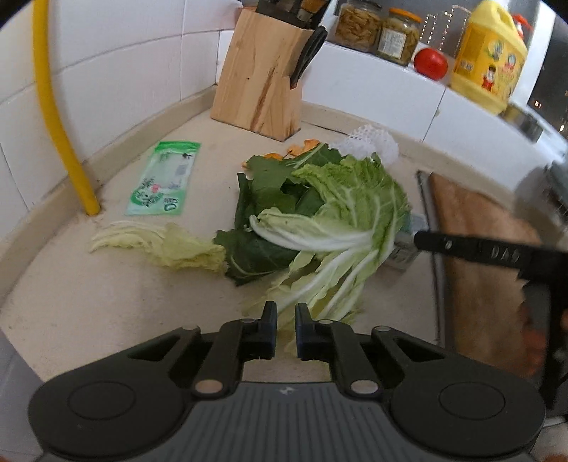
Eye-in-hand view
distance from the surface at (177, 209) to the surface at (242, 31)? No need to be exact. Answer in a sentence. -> The distance of the surface at (177, 209) from the surface at (242, 31) is about 29 cm.
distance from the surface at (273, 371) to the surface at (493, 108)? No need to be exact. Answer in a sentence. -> The distance of the surface at (273, 371) from the surface at (493, 108) is about 58 cm.
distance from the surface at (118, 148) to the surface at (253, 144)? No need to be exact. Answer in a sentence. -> The distance of the surface at (118, 148) from the surface at (253, 144) is about 21 cm.
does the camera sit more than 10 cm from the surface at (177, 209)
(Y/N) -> Y
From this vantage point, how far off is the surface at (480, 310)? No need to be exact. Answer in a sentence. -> In this image, the depth of the surface at (480, 310) is roughly 23 cm.
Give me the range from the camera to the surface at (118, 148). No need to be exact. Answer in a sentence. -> The surface at (118, 148) appears at a camera distance of 29 cm.
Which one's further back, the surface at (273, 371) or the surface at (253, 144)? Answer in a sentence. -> Measured from the camera, the farther of the surface at (273, 371) and the surface at (253, 144) is the surface at (253, 144).
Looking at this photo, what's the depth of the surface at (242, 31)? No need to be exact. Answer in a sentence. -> Measured from the camera, the surface at (242, 31) is 30 cm away.
